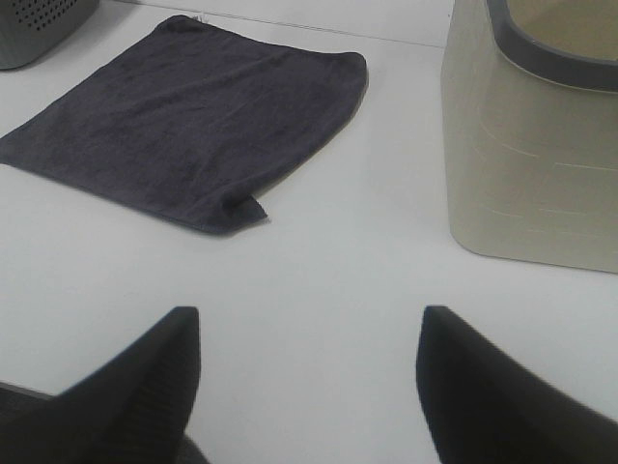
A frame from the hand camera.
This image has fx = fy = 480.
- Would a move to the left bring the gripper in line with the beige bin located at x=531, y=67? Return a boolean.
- false
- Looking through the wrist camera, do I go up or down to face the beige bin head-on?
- up
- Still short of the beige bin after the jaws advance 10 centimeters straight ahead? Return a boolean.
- true
